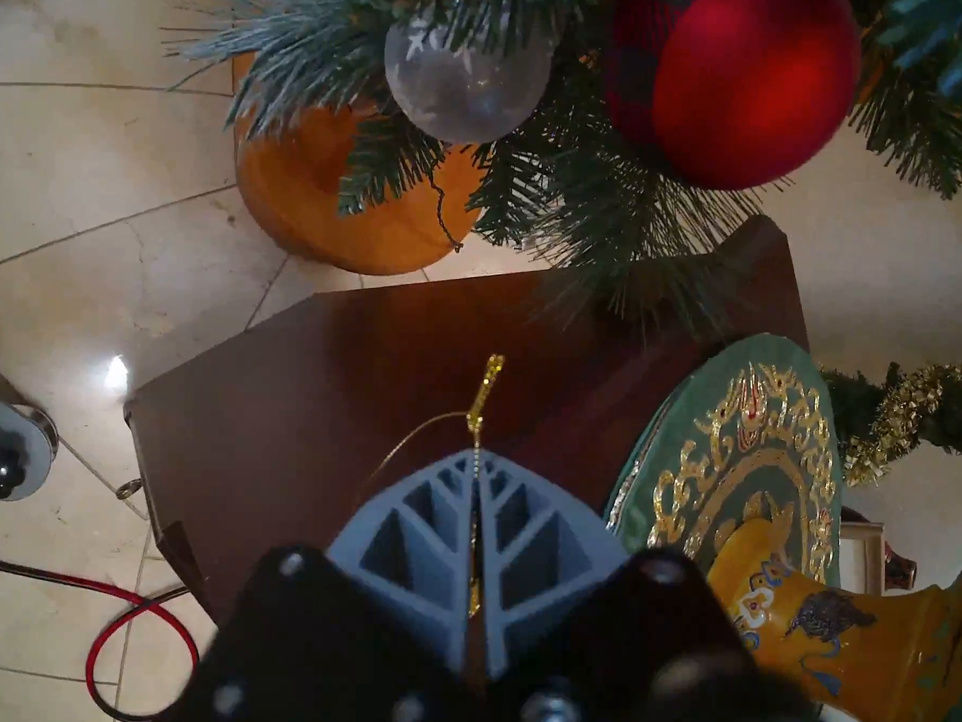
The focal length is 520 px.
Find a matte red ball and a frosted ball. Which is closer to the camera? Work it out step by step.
Matte red ball: pixel (740, 67), depth ≈ 13.0 cm
Frosted ball: pixel (465, 82), depth ≈ 22.5 cm
Comparison: 13.0 < 22.5
Answer: matte red ball
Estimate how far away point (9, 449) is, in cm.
48.9
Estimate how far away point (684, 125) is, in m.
0.14
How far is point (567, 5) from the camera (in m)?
0.15
